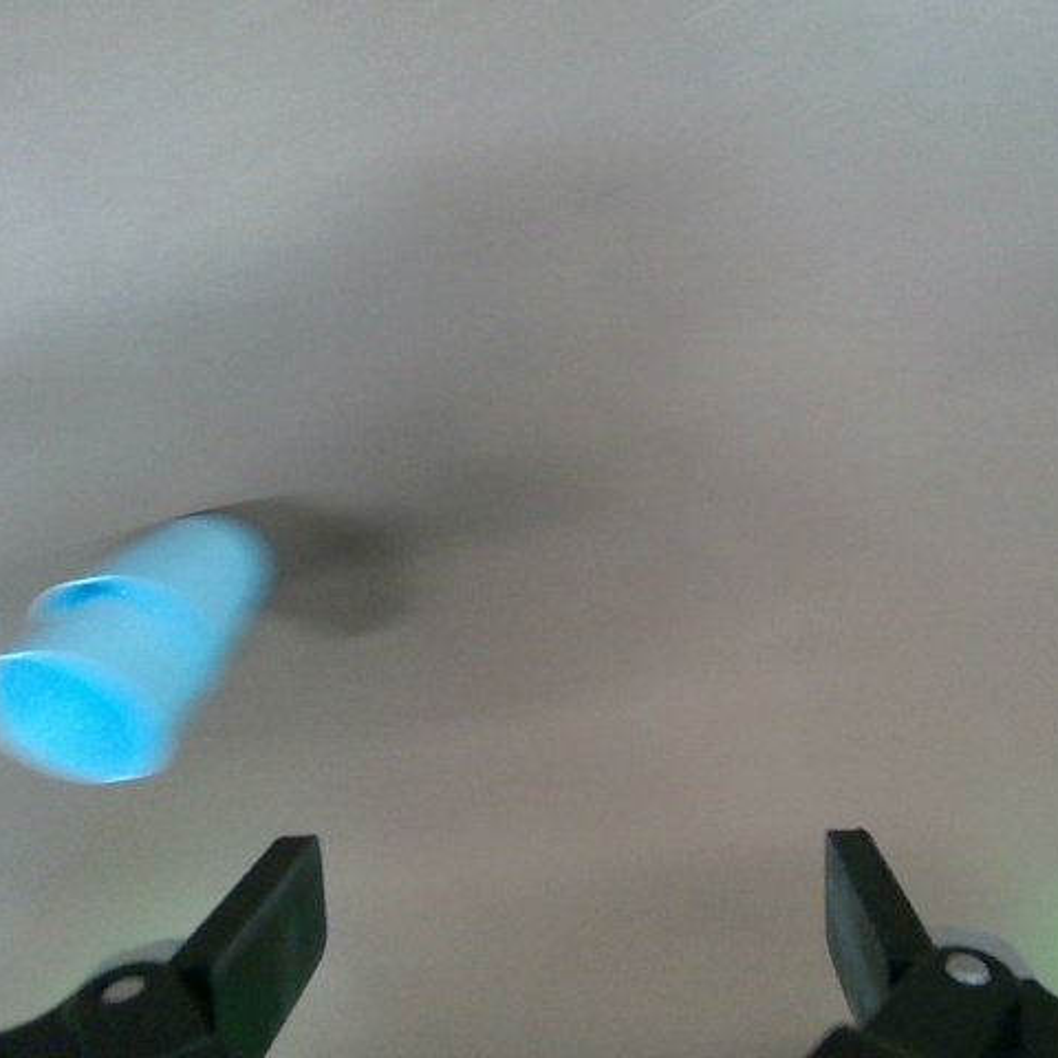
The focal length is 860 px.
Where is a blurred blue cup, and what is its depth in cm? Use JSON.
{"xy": [111, 653], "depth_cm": 32.6}
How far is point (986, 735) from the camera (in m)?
0.48
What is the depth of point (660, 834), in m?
0.55
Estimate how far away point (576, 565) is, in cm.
45.1
